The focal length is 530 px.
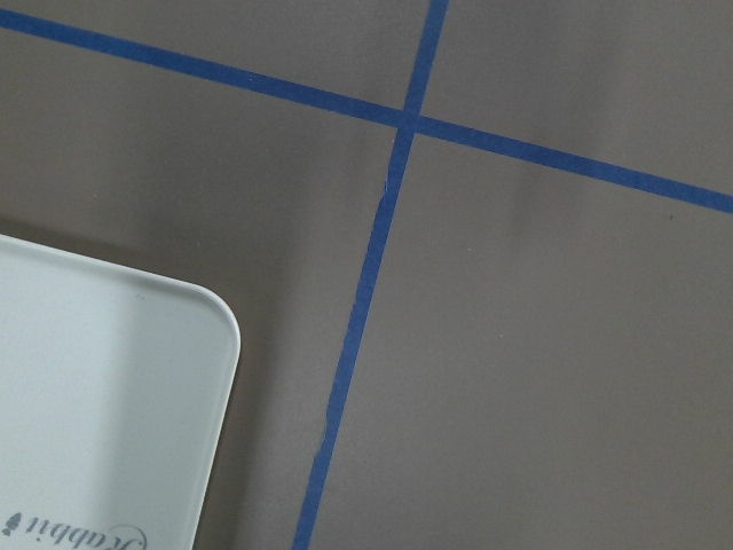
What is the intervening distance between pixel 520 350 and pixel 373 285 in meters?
0.096

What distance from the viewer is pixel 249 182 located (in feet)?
0.999

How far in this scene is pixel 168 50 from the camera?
296mm

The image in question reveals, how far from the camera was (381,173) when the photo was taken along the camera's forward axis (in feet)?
1.001

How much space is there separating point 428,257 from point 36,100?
241 millimetres

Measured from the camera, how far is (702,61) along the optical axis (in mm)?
301

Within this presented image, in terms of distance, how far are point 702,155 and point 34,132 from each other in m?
0.385

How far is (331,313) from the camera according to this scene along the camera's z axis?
31.3cm

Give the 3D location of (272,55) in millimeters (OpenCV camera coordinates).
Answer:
(-53, -123, 297)

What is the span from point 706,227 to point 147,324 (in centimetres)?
33.3

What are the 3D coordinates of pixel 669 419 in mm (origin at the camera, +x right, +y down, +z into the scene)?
(186, 90, 323)

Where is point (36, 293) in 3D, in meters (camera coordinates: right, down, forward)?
(-0.192, 0.012, 0.306)

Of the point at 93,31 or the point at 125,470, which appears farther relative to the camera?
the point at 125,470

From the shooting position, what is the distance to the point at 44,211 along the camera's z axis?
0.304 metres

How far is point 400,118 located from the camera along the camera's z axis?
30.2cm

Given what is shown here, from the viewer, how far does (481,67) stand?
299 millimetres

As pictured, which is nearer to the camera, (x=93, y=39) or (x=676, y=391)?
(x=93, y=39)

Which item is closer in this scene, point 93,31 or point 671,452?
point 93,31

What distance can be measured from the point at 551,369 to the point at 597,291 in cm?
5.4

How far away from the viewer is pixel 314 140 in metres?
0.303

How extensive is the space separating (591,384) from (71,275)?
314 mm
